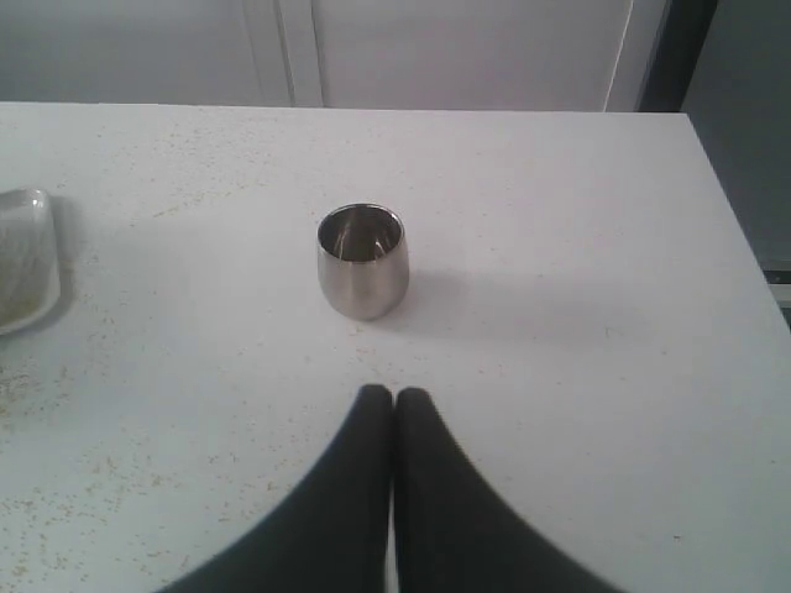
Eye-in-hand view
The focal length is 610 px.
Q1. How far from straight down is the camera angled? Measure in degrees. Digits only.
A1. 41

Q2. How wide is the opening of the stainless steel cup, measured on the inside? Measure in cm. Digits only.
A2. 6.1

